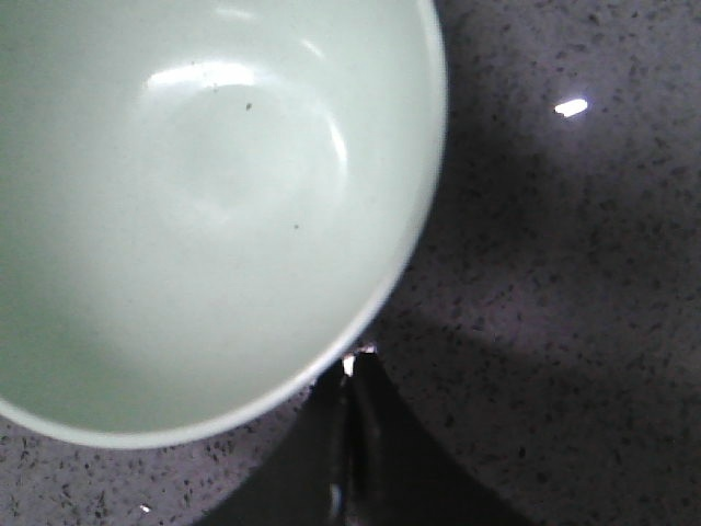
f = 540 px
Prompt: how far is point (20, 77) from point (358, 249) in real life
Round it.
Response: Roughly 4 inches in a straight line.

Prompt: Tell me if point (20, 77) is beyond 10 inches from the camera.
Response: no

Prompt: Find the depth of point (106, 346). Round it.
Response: Somewhere near 5 inches.

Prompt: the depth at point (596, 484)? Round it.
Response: Close to 5 inches.

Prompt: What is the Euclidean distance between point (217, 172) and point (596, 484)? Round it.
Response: Estimated: 5 inches.

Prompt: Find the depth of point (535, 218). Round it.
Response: It's 6 inches away.

